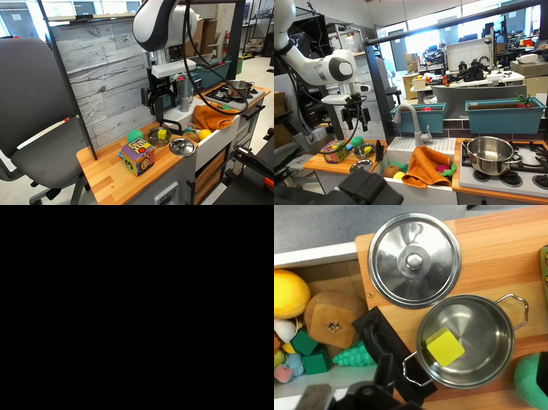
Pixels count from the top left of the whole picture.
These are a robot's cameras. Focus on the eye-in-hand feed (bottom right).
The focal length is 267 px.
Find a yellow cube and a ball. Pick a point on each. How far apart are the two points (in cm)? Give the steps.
Yellow cube: at (445, 347), depth ~ 29.3 cm
Ball: at (527, 383), depth ~ 29.2 cm
Difference across the image ~ 9.8 cm
Depth difference = 29.3 - 29.2 = 0.1 cm
Straight-line distance = sqrt(difference across the image**2 + depth difference**2) = sqrt(9.8**2 + 0.1**2) = 9.8 cm
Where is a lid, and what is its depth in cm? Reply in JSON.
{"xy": [419, 272], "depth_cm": 30.0}
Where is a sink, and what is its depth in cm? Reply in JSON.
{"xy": [296, 257], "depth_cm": 30.2}
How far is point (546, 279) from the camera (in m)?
0.297
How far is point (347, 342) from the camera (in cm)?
36.2
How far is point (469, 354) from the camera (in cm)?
32.0
